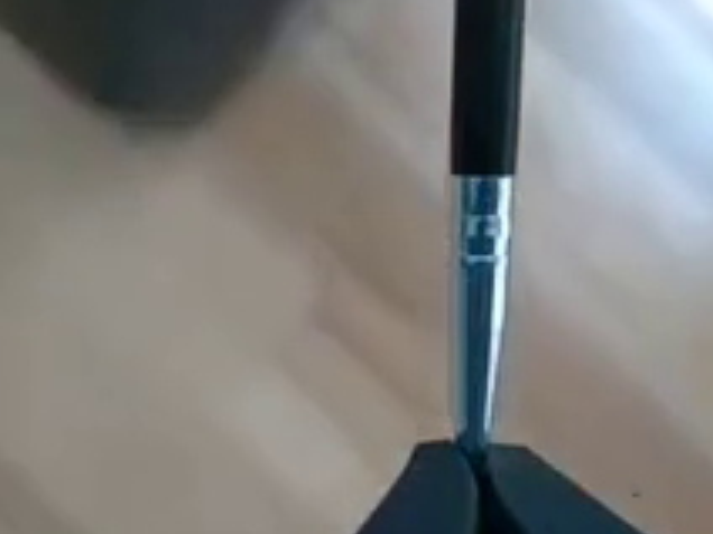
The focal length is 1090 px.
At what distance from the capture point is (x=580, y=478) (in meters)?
0.251

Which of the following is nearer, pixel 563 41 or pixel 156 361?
pixel 156 361

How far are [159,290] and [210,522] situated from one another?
0.162 feet

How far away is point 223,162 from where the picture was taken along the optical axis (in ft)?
0.808

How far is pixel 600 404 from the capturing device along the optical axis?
0.260 metres

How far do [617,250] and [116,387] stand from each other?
0.436 ft

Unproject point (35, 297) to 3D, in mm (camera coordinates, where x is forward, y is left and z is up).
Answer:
(220, 64, -6)

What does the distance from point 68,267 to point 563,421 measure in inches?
4.61

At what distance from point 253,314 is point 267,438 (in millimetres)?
27

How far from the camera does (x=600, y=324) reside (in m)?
0.269

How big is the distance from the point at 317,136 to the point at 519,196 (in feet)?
0.177

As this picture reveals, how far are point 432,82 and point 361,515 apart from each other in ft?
0.367

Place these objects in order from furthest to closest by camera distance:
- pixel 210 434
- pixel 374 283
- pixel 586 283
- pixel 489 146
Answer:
pixel 586 283 > pixel 374 283 > pixel 210 434 > pixel 489 146

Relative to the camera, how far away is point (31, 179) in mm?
228

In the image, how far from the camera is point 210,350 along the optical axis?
0.752 ft

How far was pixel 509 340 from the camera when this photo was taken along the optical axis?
257mm

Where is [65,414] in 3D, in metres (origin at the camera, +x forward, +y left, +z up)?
(0.213, 0.056, -0.029)

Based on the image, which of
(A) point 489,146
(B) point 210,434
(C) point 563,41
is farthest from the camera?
(C) point 563,41

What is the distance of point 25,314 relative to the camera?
8.57 inches

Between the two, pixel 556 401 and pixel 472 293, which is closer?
pixel 472 293

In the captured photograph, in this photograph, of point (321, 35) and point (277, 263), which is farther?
point (321, 35)

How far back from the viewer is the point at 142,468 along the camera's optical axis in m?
0.215

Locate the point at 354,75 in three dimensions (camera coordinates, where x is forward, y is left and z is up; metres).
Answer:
(0.269, 0.000, 0.047)
